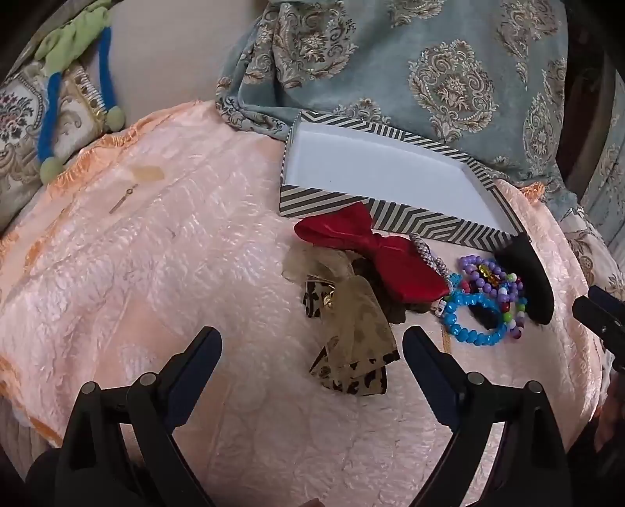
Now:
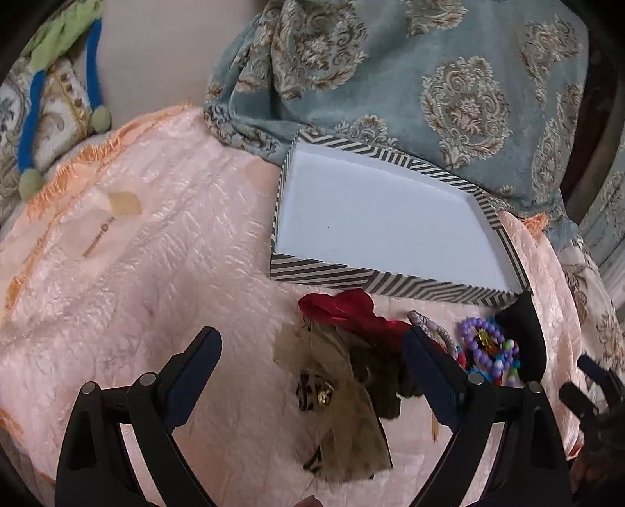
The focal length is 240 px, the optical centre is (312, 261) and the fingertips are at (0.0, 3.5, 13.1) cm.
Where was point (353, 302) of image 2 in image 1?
[350, 218]
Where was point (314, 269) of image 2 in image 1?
[317, 199]
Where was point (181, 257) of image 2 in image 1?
[202, 197]
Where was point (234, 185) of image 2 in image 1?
[246, 153]
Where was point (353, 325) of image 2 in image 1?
[353, 243]
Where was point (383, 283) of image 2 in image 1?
[379, 213]
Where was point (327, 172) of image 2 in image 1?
[328, 146]
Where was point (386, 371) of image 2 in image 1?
[389, 278]
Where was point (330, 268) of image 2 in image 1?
[330, 197]
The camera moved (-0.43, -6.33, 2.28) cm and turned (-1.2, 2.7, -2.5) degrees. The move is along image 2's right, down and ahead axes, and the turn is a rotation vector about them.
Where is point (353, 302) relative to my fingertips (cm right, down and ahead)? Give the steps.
Match in image 1: (350, 218)
Lens distortion: small
With the camera's turn undone = (350, 218) rotated by (1.2, -2.7, 2.5) degrees = (341, 215)
Parallax in y = 215 - 302 = -87 px
Pixels from centre = 215 - 261 = -46 px
Depth = (focal length * move down - pixels from centre * move ahead) / parallax = (240 * (-6.33) - (-46) * 2.28) / (-87) = (-1519.2 - (-104.88)) / (-87) = -1414.32 / (-87) = 16.3 cm
Right of the camera = (x - centre x) * depth / focal length = (353 - 312) * 16.3 / 240 = 2.8 cm
Down from the camera = (y - centre y) * depth / focal length = (302 - 261) * 16.3 / 240 = 2.8 cm
Offset = (right, down, depth) - fingertips = (2.8, 2.8, 16.3) - (0.0, 3.5, 13.1) = (2.8, -0.7, 3.2) cm
Between the fingers? no
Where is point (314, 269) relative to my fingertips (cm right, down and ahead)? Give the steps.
Match in image 1: (317, 199)
Lens distortion: small
With the camera's turn undone = (317, 199) rotated by (1.2, -2.7, 2.5) degrees = (309, 194)
Parallax in y = 194 - 269 = -75 px
Pixels from centre = 194 - 261 = -67 px
Depth = (focal length * move down - pixels from centre * move ahead) / parallax = (240 * (-6.33) - (-67) * 2.28) / (-75) = (-1519.2 - (-152.76)) / (-75) = -1366.44 / (-75) = 18.2 cm
Right of the camera = (x - centre x) * depth / focal length = (314 - 312) * 18.2 / 240 = 0.2 cm
Down from the camera = (y - centre y) * depth / focal length = (269 - 261) * 18.2 / 240 = 0.6 cm
Offset = (right, down, depth) - fingertips = (0.2, 0.6, 18.2) - (0.0, 3.5, 13.1) = (0.2, -2.9, 5.1) cm
Between the fingers? no
